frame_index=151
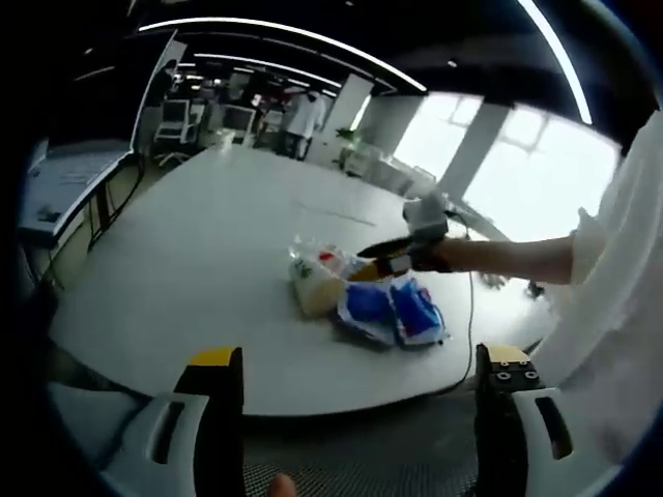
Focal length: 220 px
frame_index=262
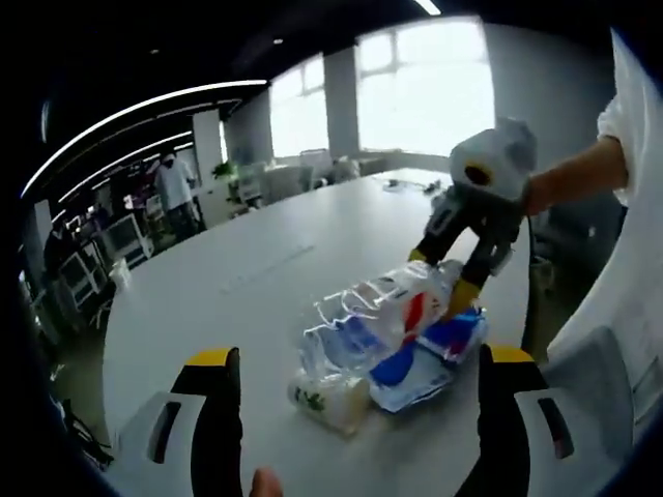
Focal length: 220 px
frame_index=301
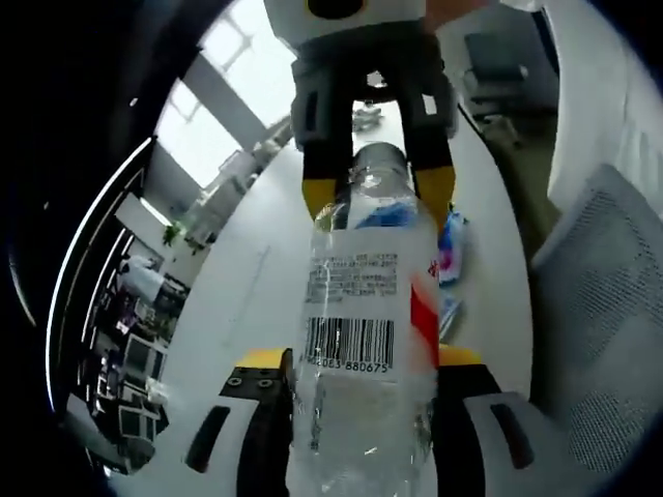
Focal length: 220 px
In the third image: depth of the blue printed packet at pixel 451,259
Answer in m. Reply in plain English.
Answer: Roughly 0.251 meters.
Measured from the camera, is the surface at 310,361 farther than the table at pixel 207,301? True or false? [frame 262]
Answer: false
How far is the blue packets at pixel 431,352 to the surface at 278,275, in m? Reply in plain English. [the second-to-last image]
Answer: I'd say 0.391 meters.
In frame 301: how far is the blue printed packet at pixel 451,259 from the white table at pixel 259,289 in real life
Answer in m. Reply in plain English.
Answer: I get 0.425 meters.
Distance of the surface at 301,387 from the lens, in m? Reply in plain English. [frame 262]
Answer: 0.215 meters, roughly.
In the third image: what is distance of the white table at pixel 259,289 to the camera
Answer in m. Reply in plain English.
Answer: It's roughly 0.488 meters from the lens.
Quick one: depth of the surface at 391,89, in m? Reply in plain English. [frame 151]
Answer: Its depth is about 4.485 meters.
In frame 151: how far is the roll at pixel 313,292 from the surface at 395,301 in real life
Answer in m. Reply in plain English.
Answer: Close to 0.177 meters.
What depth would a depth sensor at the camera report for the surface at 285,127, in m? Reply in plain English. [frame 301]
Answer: About 2.133 meters from the camera.
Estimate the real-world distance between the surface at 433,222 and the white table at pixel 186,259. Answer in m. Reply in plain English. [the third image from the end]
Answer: Roughly 0.416 meters.
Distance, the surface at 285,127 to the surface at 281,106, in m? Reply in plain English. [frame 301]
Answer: Roughly 0.356 meters.
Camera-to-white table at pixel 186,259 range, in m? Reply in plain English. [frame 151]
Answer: It's 0.295 meters away.
